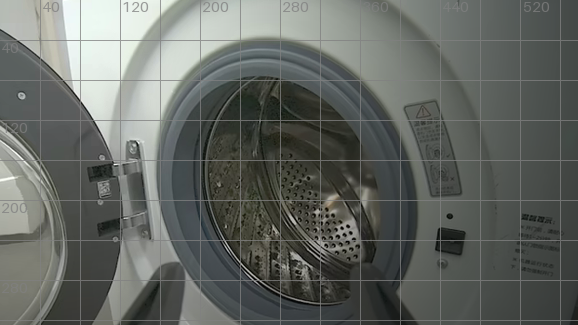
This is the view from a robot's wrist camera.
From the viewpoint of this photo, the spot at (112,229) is 538 mm away.
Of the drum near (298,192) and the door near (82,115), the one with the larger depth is the drum.
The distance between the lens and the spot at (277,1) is 420 mm.
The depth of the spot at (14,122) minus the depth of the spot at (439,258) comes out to 59 mm.
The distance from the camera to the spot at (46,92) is 466 mm.
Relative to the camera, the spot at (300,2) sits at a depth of 409 mm.
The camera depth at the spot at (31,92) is 454 mm.
